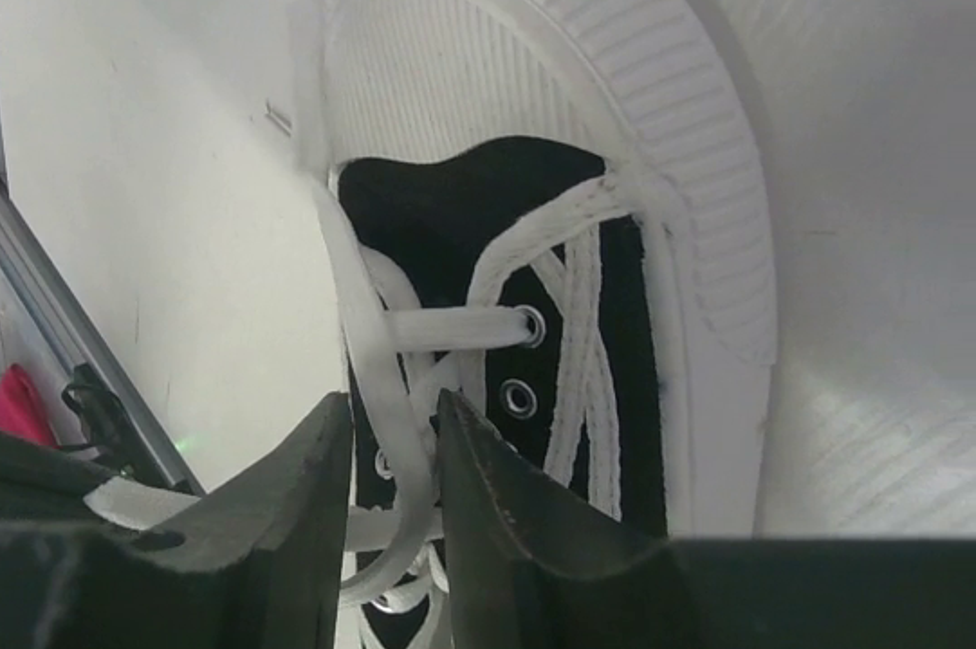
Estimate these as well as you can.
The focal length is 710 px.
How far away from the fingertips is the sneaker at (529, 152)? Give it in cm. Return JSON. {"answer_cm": 5.9}
